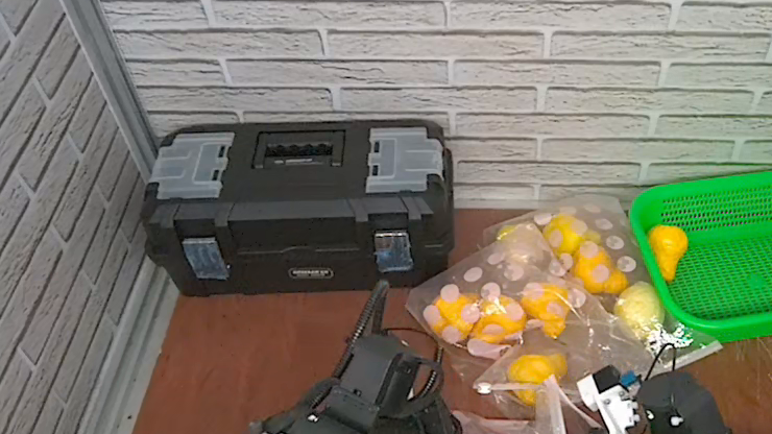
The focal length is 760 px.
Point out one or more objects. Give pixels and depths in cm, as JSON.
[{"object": "black plastic toolbox", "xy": [302, 206], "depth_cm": 98.4}]
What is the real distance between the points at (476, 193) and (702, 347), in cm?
46.3
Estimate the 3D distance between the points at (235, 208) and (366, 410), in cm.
43.8
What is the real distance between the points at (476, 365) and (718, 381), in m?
0.330
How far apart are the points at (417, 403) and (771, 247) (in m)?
0.688
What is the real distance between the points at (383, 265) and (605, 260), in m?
0.314
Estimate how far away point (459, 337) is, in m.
1.013
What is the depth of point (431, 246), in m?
1.027
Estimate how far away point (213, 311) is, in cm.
110.0
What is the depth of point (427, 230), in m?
1.003
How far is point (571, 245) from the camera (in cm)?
110.5
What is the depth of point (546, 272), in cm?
103.9
